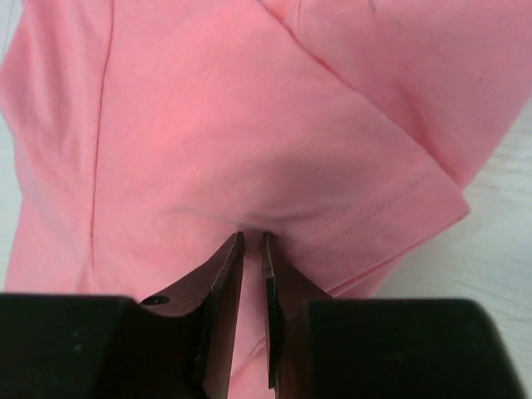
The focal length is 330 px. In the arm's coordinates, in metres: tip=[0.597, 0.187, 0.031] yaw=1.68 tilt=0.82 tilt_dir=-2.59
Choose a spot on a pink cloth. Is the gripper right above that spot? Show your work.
Pink cloth: pixel (331, 125)
Spot straight below the gripper: (252, 240)
Offset right in the image ≈ 0.036 m
Offset up in the image ≈ 0.050 m
Image right, in the arm's axes = (cos(yaw), sin(yaw)) = (cos(1.68), sin(1.68)) = (-0.109, 0.994)
Image up, in the arm's axes = (-sin(yaw), cos(yaw)) = (-0.994, -0.109)
Move = offset right × image right + offset up × image up = 0.036 × (-0.109, 0.994) + 0.050 × (-0.994, -0.109) = (-0.054, 0.030) m
New position = tip + move = (0.597, 0.187) + (-0.054, 0.030) = (0.543, 0.217) m
Length of the move = √((-0.054)² + 0.030²) = 0.062 m
Lined up (within 0.02 m)? 0.062 ≥ 0.02, so no
